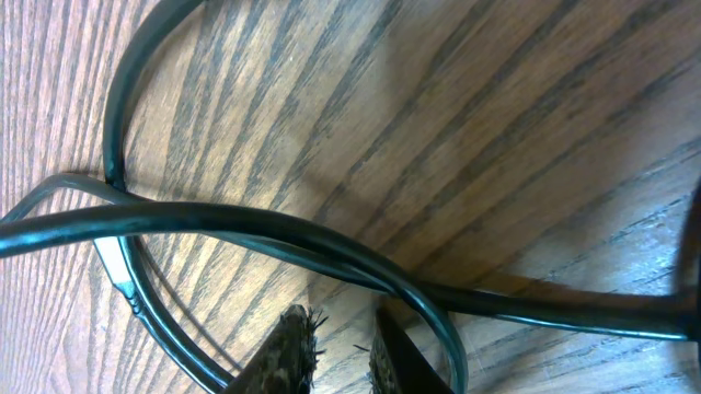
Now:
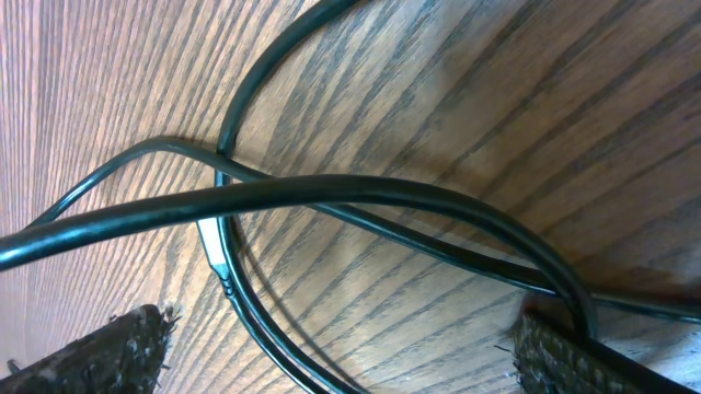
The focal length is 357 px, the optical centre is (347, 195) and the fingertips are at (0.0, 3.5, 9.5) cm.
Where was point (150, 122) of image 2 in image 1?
[45, 137]
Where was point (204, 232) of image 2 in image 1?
[103, 253]
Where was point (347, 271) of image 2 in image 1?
[264, 290]
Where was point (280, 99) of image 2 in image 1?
[169, 108]
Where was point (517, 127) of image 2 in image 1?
[404, 132]
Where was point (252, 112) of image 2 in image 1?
[143, 124]
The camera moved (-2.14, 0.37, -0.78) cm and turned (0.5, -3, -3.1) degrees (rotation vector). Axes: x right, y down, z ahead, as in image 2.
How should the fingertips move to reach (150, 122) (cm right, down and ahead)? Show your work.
Same point in image 1: (45, 137)
Lens distortion: small
With the camera's turn undone = (45, 137) rotated by (-0.5, 3, 3.1) degrees = (79, 127)
Shift in x = 79 - 150 = -71 px
Pixels from centre = 79 - 347 = -268 px
Depth = (focal length * move right - pixels from centre * move ahead) / shift = (357 * (-2.14) - (-268) * (-0.78)) / (-71) = (-763.98 - 209.04) / (-71) = -973.02 / (-71) = 13.7 cm
Right of the camera = (x - centre x) * depth / focal length = (150 - 347) * 13.7 / 357 = -7.6 cm
Down from the camera = (y - centre y) * depth / focal length = (122 - 195) * 13.7 / 357 = -2.8 cm
From the fingertips = (right, down, depth) - fingertips = (-7.6, -2.8, 13.7) - (0.0, 3.5, 9.5) = (-7.6, -6.3, 4.2) cm
If I closed now, would that point be between the fingertips? no
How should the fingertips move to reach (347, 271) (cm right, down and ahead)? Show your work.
Same point in image 1: (264, 290)
Lens distortion: small
With the camera's turn undone = (264, 290) rotated by (-0.5, 3, 3.1) degrees = (278, 288)
Shift in x = 278 - 347 = -69 px
Pixels from centre = 278 - 347 = -69 px
Depth = (focal length * move right - pixels from centre * move ahead) / shift = (357 * (-2.14) - (-69) * (-0.78)) / (-69) = (-763.98 - 53.82) / (-69) = -817.8 / (-69) = 11.9 cm
Right of the camera = (x - centre x) * depth / focal length = (347 - 347) * 11.9 / 357 = 0.0 cm
Down from the camera = (y - centre y) * depth / focal length = (271 - 195) * 11.9 / 357 = 2.5 cm
From the fingertips = (right, down, depth) - fingertips = (0.0, 2.5, 11.9) - (0.0, 3.5, 9.5) = (0.0, -1.0, 2.4) cm
If I closed now, would that point be between the fingertips? no
